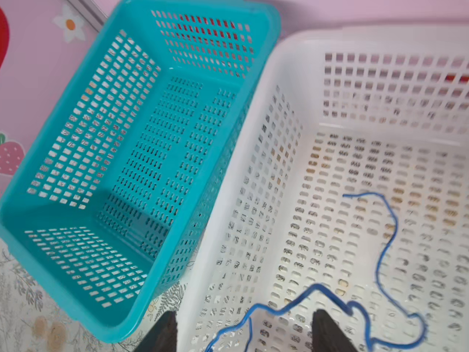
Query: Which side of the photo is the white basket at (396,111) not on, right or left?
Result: left
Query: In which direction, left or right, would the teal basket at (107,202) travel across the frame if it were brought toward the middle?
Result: right
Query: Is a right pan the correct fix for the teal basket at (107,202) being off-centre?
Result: no
